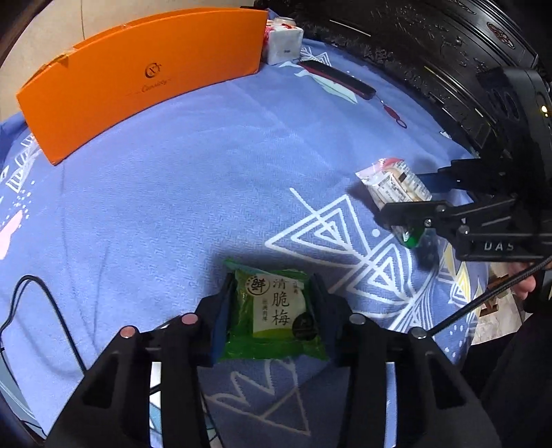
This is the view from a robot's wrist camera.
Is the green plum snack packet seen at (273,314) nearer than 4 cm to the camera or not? no
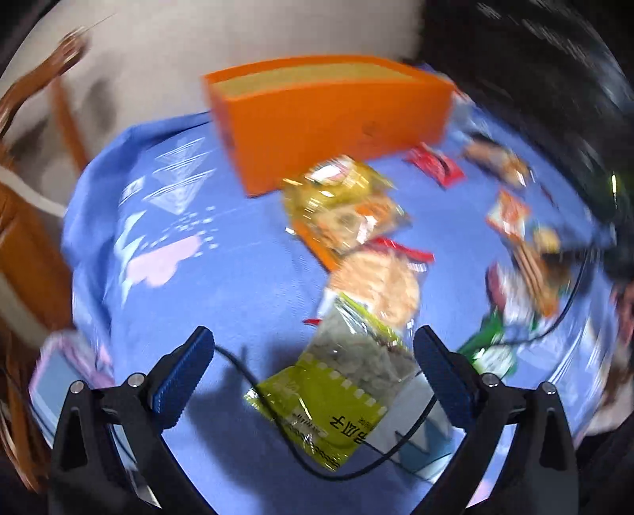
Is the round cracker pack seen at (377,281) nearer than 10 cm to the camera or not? no
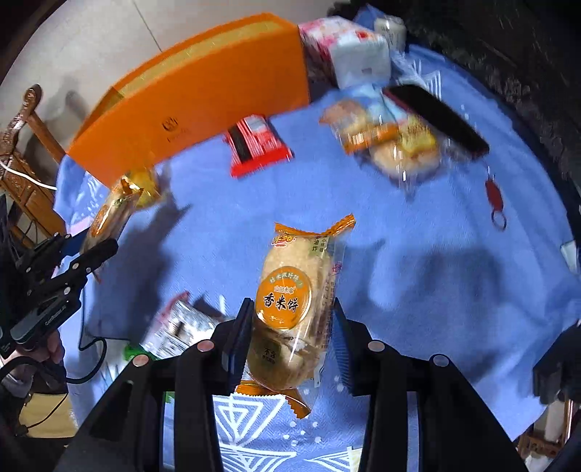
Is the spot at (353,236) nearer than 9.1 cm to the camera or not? no
